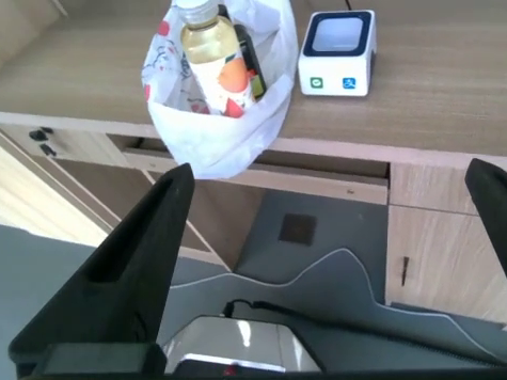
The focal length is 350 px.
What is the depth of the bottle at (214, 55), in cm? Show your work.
Real span ≈ 5.8 cm
Endpoints: (190, 65), (239, 47)
Apparent span = √((239 − 190)² + (65 − 47)²) = 52 px
Depth = focal length × real span / apparent span = 350 × 5.8 / 52 = 39.0 cm
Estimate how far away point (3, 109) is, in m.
0.640
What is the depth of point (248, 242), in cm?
120.3
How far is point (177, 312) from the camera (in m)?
1.102
